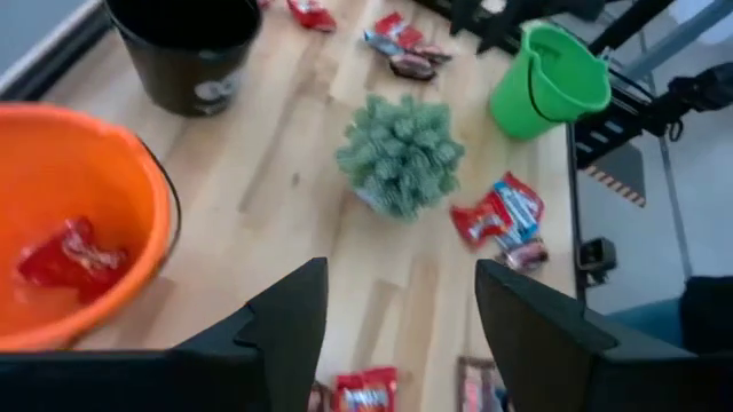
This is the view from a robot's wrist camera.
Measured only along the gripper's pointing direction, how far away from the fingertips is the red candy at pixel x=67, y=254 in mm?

Approx. 189 millimetres.

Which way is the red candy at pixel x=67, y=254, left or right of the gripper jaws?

Left.

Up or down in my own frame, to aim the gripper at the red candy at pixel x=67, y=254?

Down.

